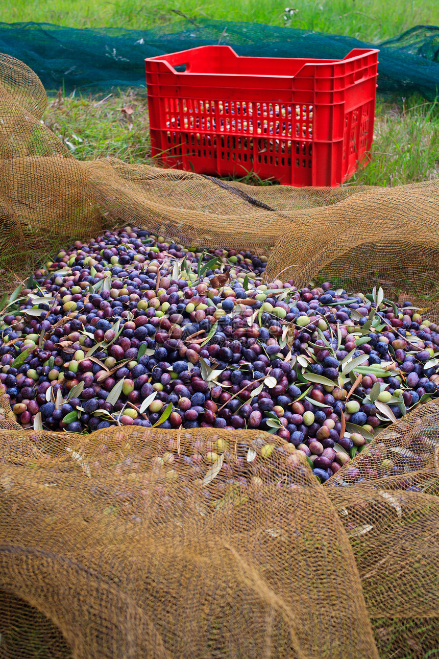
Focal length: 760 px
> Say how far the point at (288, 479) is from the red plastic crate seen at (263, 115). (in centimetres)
114.0
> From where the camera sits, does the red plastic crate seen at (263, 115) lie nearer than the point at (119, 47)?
yes
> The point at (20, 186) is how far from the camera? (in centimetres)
158.5
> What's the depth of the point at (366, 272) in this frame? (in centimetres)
153.3
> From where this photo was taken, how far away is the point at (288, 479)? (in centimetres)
107.1
